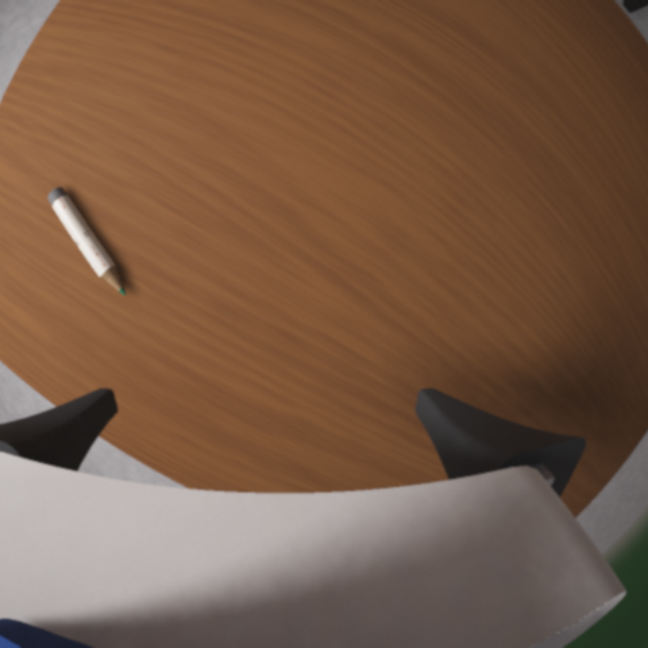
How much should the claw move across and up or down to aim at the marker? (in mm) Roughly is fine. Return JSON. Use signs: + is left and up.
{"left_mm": 150, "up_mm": 52}
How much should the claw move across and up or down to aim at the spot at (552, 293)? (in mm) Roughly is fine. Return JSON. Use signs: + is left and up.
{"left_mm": -250, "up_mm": 11}
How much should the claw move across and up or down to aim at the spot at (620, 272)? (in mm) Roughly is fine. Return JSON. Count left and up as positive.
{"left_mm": -362, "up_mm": 41}
